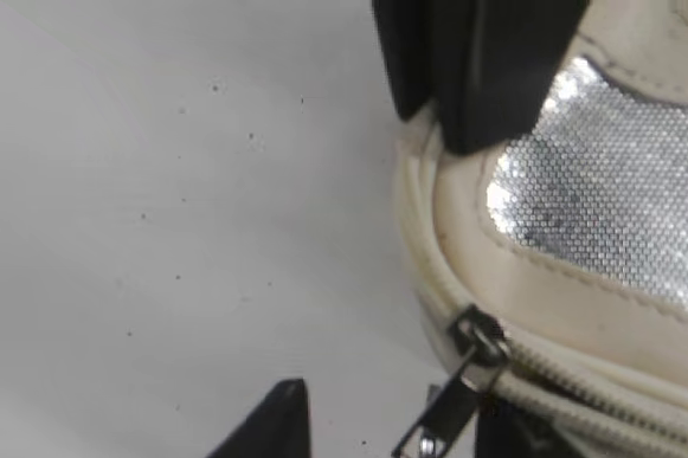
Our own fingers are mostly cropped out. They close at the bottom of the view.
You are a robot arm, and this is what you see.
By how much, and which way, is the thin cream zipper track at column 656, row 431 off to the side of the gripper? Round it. right: 0.04 metres
